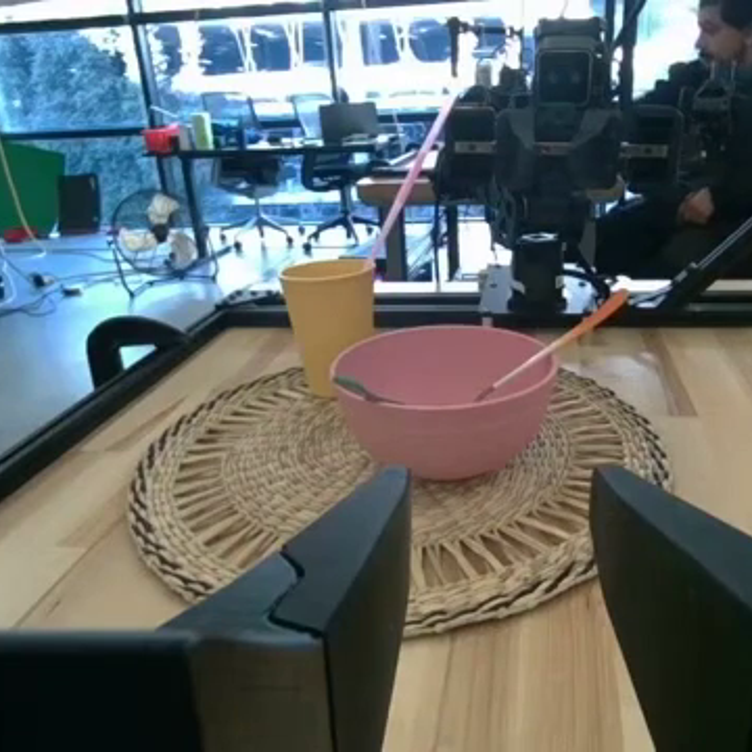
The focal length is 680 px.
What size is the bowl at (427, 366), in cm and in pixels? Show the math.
Real span ≈ 13.0 cm
Edge pixels: (339, 403), (548, 403)
Span in pixels = 548 − 339 = 209 px
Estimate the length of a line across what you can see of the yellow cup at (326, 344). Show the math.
Real span ≈ 11.6 cm
Edge pixels: (326, 262), (326, 395)
Span in pixels = 395 − 262 = 133 px
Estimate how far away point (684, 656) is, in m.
0.075
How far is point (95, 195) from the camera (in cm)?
474.1
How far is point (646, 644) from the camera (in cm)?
8.4
